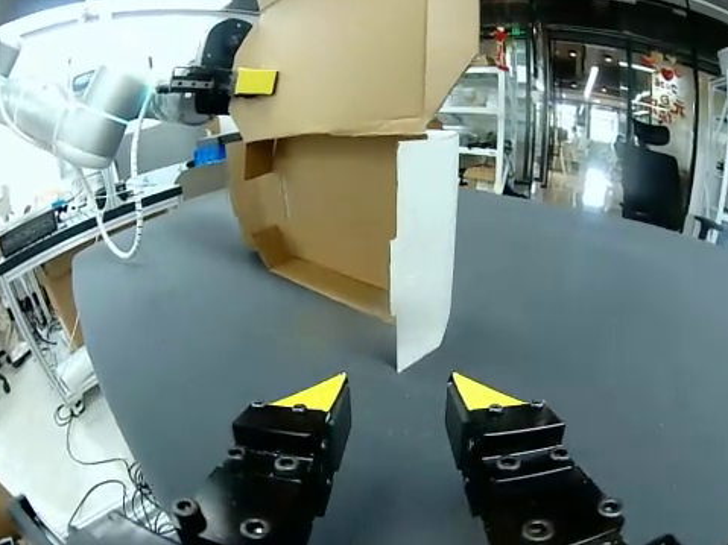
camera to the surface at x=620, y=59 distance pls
I'd estimate 224.4 centimeters.
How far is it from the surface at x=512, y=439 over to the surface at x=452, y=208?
I get 13.6 centimeters.
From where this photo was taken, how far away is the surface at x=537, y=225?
43.0 centimeters, roughly.
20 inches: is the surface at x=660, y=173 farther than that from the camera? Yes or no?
yes
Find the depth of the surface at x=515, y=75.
It's about 213.3 centimeters away.
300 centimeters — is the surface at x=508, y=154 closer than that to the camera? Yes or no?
yes
